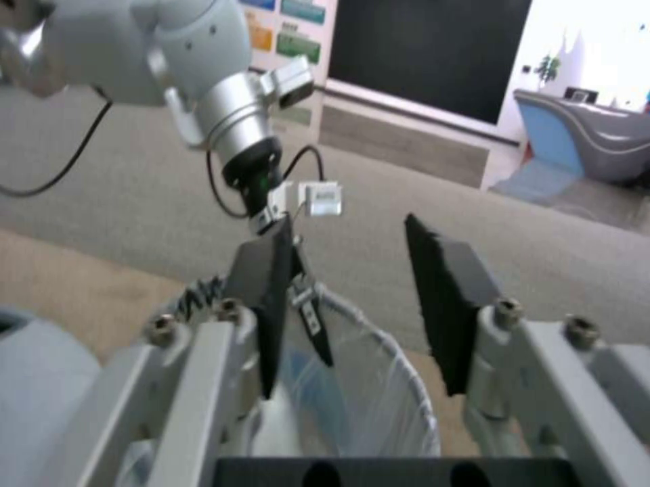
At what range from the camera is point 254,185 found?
1.040 ft
